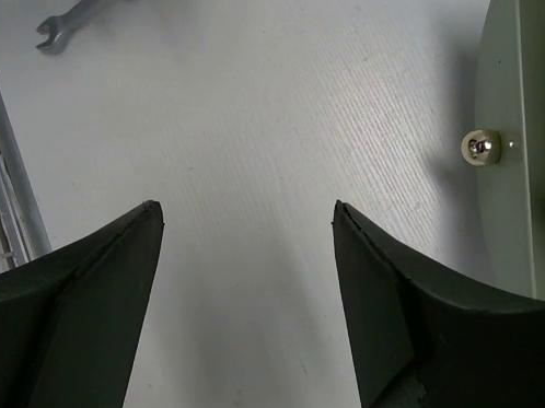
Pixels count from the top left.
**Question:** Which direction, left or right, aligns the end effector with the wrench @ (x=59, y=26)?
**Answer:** left

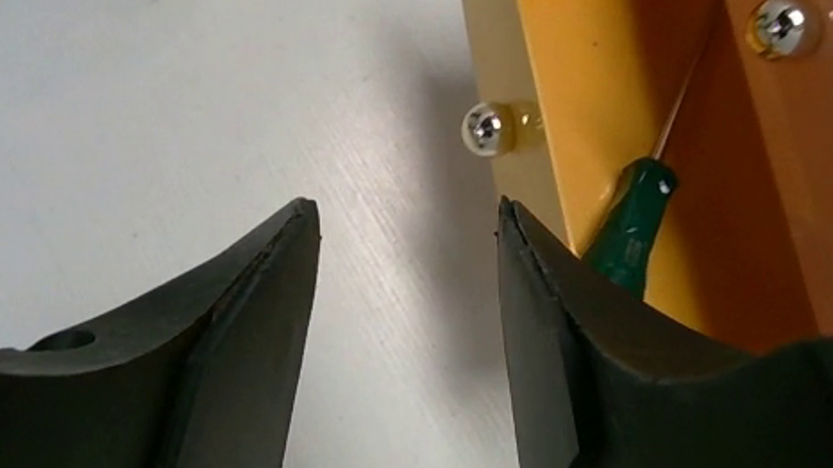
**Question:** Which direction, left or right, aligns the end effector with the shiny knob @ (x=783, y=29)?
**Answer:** right

